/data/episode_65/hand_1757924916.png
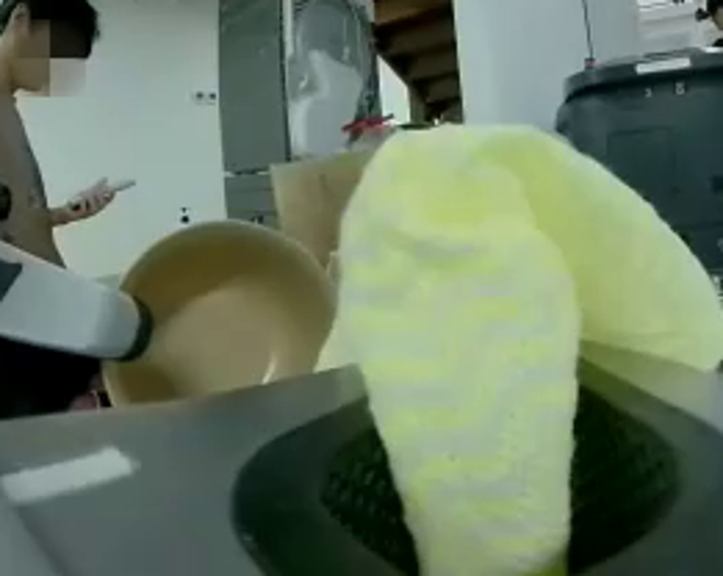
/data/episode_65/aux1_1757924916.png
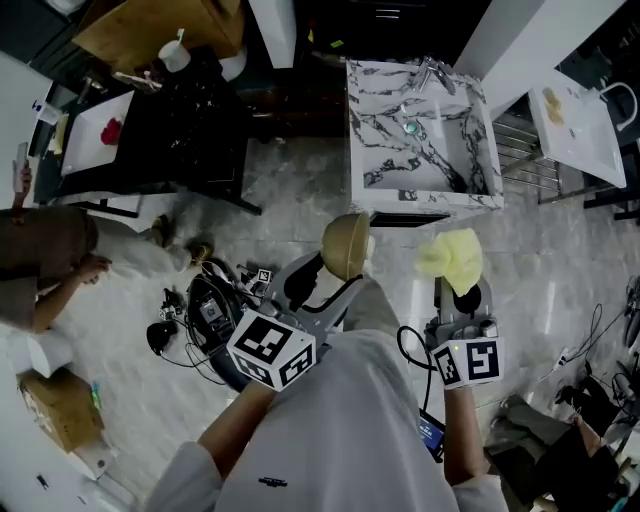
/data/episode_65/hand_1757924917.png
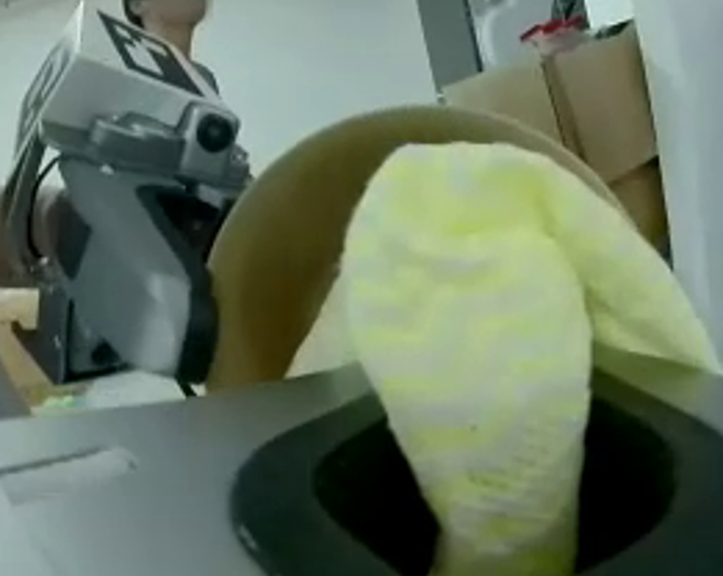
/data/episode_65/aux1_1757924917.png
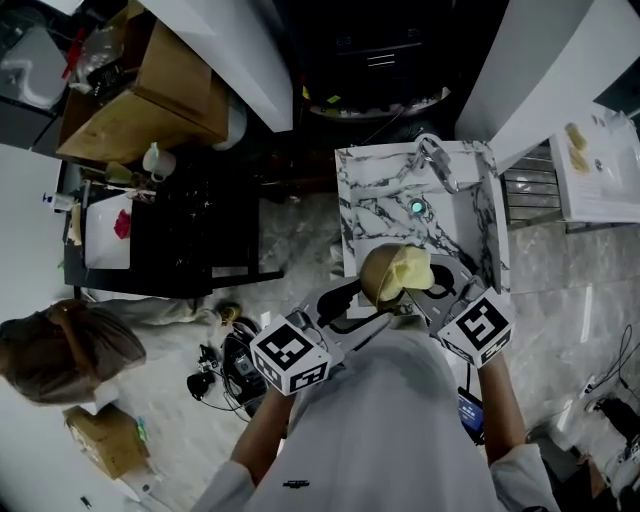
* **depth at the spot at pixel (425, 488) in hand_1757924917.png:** 0.09 meters
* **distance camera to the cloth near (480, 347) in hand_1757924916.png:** 0.08 meters
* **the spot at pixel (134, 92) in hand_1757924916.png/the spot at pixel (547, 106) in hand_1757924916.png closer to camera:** The spot at pixel (547, 106) in hand_1757924916.png
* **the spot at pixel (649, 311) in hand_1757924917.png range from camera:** 0.08 meters
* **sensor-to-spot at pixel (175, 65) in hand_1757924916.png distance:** 2.94 meters
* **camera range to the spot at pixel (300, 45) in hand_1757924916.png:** 1.53 meters
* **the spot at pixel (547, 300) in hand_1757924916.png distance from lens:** 0.08 meters
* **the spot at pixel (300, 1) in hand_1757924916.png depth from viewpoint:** 1.49 meters
